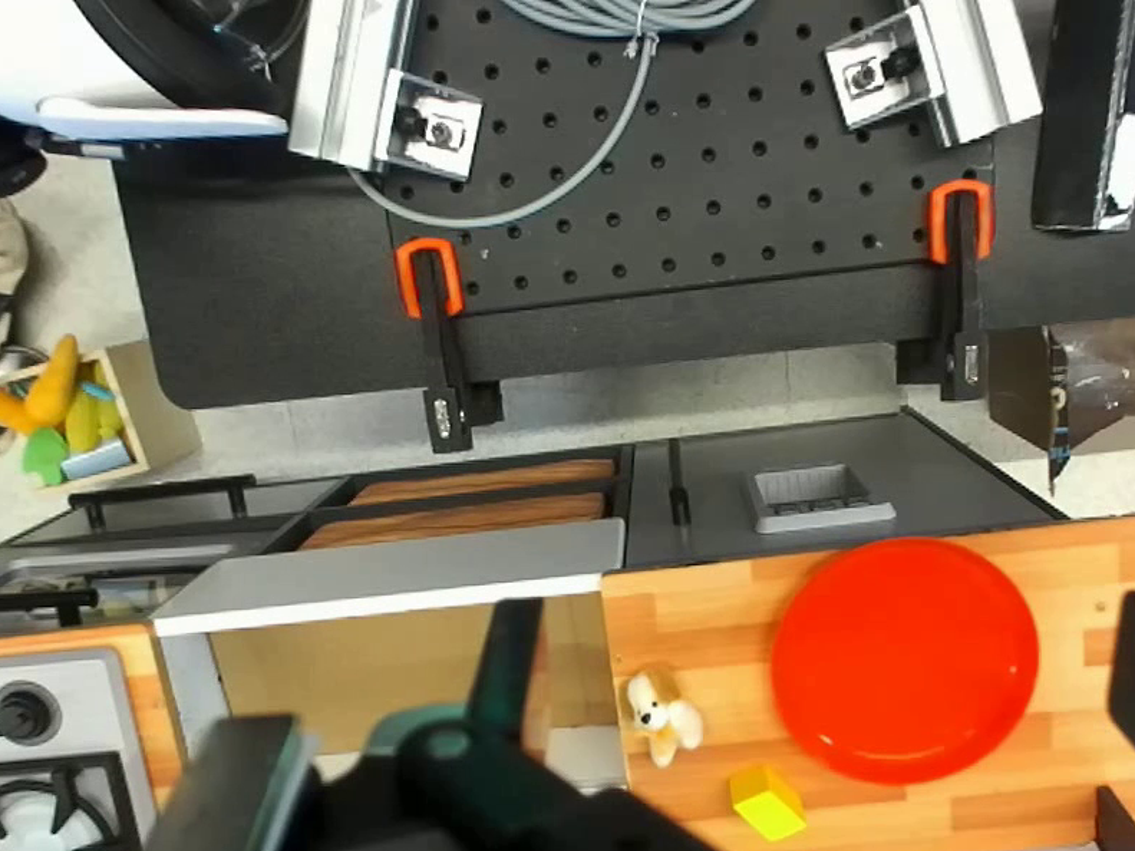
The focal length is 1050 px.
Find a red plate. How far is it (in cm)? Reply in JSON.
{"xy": [909, 640], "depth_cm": 71.6}
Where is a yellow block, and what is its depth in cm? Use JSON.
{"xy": [768, 805], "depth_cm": 71.8}
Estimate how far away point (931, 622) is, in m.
0.712
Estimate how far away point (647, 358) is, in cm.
60.1
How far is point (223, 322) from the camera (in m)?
0.599
